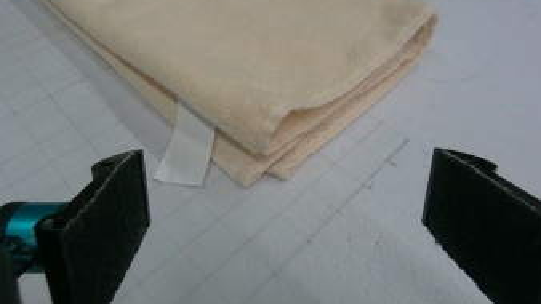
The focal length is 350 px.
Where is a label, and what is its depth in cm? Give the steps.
Pixel: (184, 151)
Endpoints: (170, 141), (210, 154)
Apparent span = √((210 - 170)² + (154 - 141)²) = 42 px
Physical span ≈ 2.6 cm
Depth = focal length × physical span / apparent span = 350 × 2.6 / 42 = 21.7 cm
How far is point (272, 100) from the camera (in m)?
0.17
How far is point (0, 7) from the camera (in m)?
0.32
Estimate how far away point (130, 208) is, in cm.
9.0
